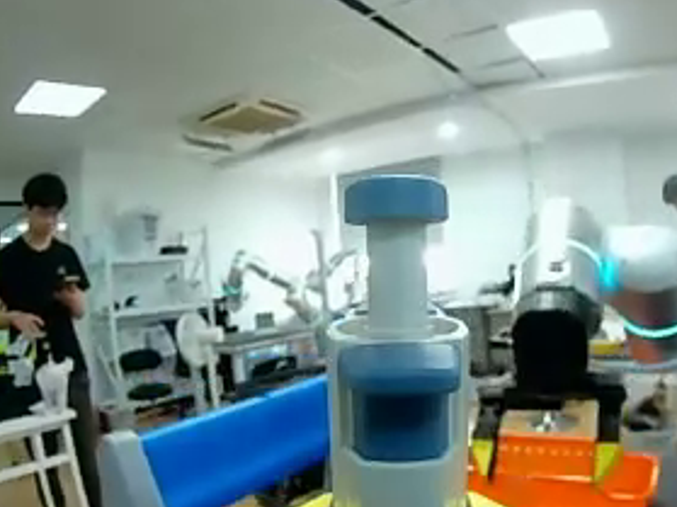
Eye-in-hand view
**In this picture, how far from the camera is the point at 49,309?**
1.928 meters.

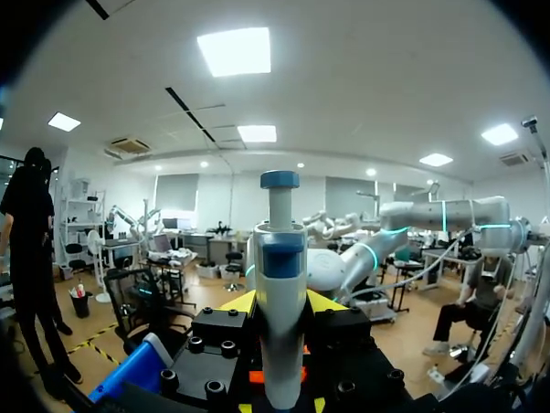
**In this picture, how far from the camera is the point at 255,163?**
4.486 meters.

